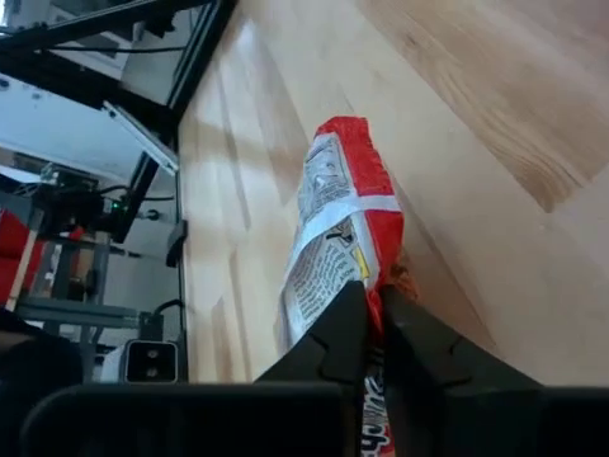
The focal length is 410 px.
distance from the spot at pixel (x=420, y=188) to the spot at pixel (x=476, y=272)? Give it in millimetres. 54 millimeters
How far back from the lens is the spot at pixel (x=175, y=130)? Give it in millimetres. 677 millimeters
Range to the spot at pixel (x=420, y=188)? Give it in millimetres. 196 millimeters
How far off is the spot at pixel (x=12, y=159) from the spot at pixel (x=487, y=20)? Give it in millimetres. 4581 millimeters
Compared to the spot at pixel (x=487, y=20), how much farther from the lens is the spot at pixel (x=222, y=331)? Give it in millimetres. 156 millimeters
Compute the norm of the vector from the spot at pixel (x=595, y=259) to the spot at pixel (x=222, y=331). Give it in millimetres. 280 millimeters
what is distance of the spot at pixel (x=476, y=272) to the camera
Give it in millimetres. 159 millimeters
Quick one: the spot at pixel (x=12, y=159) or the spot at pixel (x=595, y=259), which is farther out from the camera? the spot at pixel (x=12, y=159)
